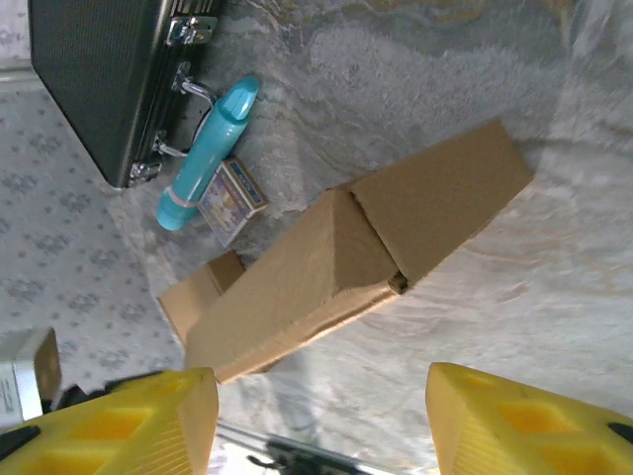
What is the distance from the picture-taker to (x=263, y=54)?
1.029 ft

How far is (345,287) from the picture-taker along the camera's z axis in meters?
0.116

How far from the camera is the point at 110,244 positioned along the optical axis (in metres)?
0.722

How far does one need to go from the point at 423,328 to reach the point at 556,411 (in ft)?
0.832

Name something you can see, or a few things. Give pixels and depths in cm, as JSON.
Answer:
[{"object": "small printed carton", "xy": [229, 201], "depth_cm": 39.3}, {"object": "teal pen", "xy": [209, 152], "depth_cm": 36.6}]

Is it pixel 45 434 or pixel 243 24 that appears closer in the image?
pixel 45 434

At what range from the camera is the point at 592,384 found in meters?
0.240

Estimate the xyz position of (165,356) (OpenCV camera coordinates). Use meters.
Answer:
(-0.292, 0.228, 0.737)

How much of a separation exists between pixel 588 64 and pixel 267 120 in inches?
9.25

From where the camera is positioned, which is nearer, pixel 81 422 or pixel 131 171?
pixel 81 422

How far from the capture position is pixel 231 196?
0.386 metres

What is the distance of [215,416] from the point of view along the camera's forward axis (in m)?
0.093

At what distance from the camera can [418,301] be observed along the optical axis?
30.6 centimetres

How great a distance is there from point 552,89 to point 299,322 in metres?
0.176

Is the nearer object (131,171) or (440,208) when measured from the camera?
(440,208)

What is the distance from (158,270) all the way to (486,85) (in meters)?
0.581

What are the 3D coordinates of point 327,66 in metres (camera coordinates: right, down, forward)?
(0.007, -0.124, 0.279)

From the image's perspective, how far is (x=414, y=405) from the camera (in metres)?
0.356
